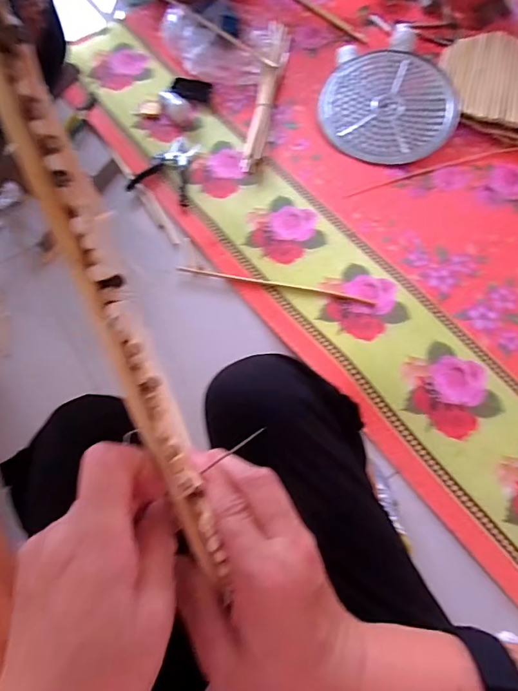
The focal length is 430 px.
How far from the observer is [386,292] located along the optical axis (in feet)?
2.775

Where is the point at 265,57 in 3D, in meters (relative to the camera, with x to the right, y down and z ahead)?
(0.015, -0.721, 1.090)

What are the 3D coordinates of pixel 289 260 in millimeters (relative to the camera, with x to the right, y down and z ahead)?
(63, -175, 896)

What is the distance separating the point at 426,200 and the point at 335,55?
1.670 ft

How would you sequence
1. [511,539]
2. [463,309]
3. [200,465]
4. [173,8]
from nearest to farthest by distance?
[200,465] < [511,539] < [463,309] < [173,8]

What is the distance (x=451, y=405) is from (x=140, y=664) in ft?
2.306

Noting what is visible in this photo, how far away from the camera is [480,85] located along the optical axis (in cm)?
101.7

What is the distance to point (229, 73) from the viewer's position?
3.610 feet

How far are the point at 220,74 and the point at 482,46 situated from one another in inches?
25.53

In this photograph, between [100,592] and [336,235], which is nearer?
[100,592]

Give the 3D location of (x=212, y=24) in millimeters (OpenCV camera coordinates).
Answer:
(-120, -835, 1131)

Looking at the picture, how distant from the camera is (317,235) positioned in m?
0.917

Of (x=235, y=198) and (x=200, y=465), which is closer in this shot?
(x=200, y=465)

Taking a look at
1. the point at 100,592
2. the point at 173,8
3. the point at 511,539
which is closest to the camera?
the point at 100,592

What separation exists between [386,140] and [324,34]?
0.424 meters

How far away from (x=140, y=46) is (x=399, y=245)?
88.3 centimetres

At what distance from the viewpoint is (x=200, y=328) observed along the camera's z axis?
0.813m

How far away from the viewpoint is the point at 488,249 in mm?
907

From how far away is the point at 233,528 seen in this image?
0.221m

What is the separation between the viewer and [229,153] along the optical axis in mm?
1033

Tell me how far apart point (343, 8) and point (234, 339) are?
1056 mm

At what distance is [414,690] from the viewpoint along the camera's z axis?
0.221 m
